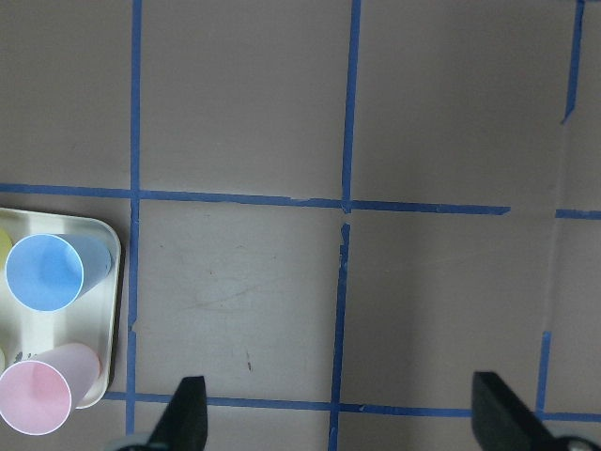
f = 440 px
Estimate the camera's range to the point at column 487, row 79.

From the lens, the point at column 487, row 79 is about 481 mm away.

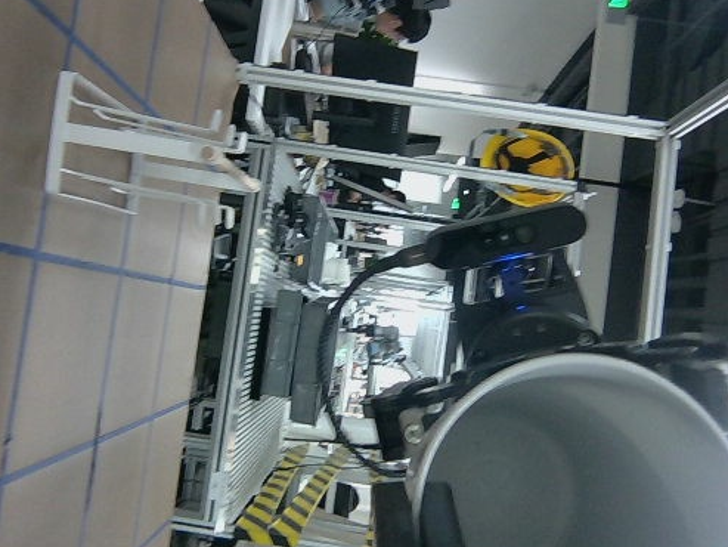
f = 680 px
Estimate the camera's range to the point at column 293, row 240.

From the lens, the point at column 293, row 240 is about 2253 mm away.

